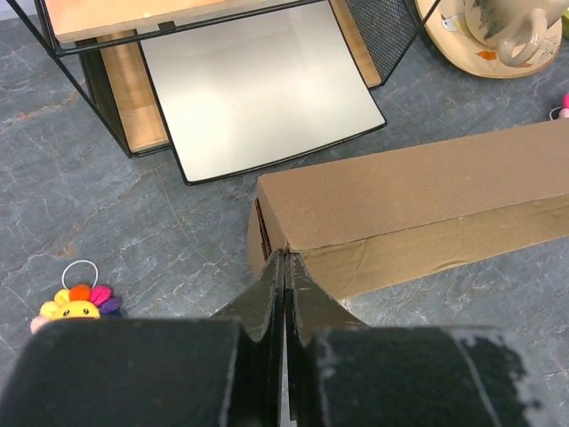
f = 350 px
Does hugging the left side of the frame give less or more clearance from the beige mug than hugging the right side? More.
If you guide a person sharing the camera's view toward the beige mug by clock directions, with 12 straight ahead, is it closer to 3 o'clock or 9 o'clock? 3 o'clock.
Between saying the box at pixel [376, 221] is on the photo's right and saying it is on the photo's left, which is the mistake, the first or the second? The second.
